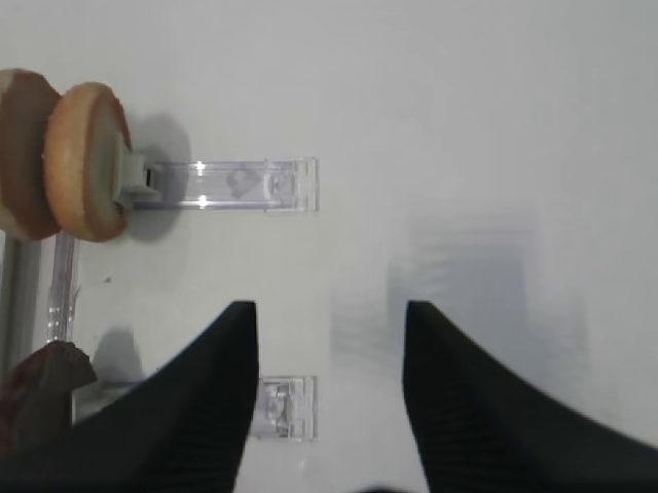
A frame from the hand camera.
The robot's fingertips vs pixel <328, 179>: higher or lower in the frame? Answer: The robot's fingertips are lower in the frame.
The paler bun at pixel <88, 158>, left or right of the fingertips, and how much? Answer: Around 12.5 cm left.
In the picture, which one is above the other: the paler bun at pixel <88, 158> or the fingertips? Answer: The paler bun at pixel <88, 158> appears above the fingertips in the picture.
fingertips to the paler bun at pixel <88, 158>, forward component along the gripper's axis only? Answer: Roughly 15.6 cm.
